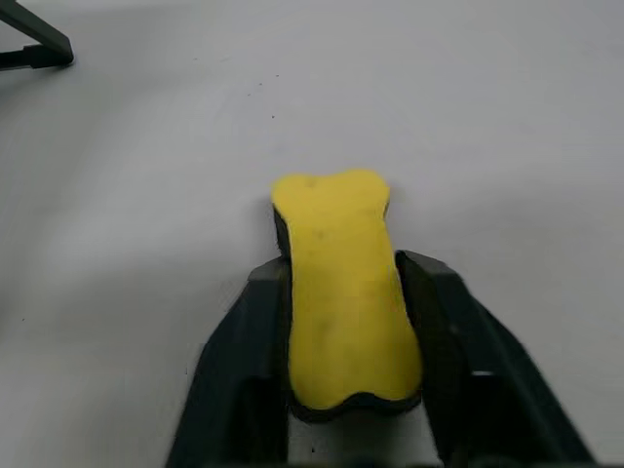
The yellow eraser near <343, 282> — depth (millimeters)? About 94 millimeters.
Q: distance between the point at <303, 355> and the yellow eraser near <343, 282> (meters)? About 0.020 meters.
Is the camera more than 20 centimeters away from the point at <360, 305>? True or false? False.
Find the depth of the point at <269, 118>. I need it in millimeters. About 163 millimeters.
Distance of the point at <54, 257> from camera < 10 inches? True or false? True.
